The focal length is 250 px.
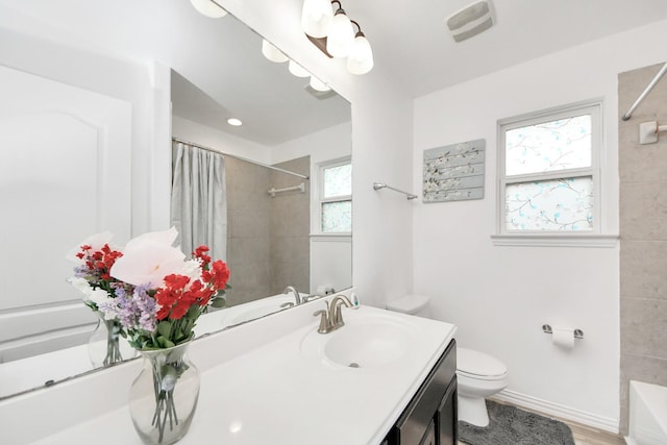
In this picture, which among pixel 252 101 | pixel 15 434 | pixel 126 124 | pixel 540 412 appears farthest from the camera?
pixel 540 412

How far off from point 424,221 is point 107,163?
2017 mm

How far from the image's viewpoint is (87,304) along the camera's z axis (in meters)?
0.54

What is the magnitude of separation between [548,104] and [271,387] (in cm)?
226

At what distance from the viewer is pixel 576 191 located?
165 cm

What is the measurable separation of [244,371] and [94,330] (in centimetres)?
38

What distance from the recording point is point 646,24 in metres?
1.43

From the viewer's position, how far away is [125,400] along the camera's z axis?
0.57m

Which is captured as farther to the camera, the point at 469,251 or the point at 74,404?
the point at 469,251

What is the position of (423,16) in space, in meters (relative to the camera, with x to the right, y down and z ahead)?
(0.50, -1.15, 1.39)

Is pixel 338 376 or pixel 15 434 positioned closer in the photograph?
pixel 15 434

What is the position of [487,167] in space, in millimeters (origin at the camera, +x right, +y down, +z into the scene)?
(1143, -411, 1853)

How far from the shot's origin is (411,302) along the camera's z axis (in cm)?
183

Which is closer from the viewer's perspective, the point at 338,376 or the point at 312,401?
the point at 312,401

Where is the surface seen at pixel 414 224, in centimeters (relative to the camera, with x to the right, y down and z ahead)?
(70, 2, 217)

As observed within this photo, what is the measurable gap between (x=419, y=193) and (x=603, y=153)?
113cm

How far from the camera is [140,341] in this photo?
0.44 meters

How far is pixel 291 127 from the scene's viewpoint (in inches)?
45.1

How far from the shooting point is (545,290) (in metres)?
1.65

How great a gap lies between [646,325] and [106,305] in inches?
93.4

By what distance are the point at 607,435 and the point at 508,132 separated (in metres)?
1.97

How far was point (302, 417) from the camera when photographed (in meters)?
0.54

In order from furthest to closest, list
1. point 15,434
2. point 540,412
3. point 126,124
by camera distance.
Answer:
point 540,412, point 126,124, point 15,434
